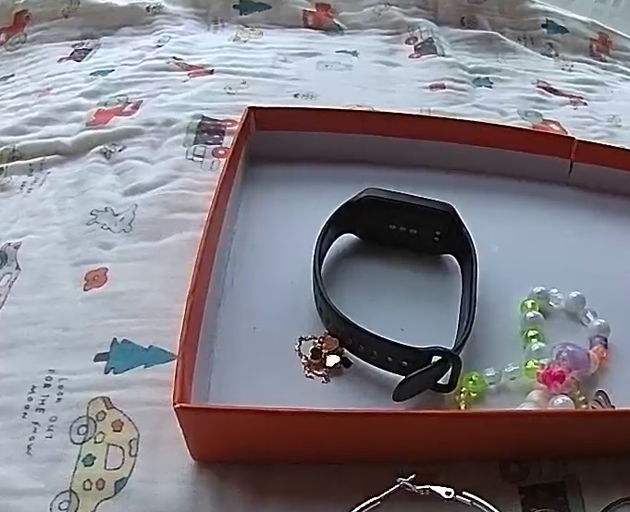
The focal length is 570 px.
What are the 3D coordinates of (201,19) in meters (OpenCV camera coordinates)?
(-0.107, -0.213, 0.472)

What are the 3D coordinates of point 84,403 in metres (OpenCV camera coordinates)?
(-0.084, 0.048, 0.187)

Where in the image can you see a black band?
(391, 294)

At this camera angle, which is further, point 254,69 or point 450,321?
point 254,69

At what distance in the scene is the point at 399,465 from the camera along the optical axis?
0.556ft

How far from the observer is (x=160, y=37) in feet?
1.45

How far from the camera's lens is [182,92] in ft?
1.21

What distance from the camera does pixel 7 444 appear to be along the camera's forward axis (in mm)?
173

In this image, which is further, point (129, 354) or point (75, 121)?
point (75, 121)

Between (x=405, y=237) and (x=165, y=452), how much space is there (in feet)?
0.44

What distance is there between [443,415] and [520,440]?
0.105 ft

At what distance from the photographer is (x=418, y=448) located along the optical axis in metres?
0.16

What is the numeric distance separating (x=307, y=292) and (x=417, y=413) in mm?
90

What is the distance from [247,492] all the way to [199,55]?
0.35 metres

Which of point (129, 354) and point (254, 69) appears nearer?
point (129, 354)

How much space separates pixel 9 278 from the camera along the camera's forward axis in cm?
23.9

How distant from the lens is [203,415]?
0.15m

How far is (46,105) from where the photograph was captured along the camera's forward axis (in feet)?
1.20
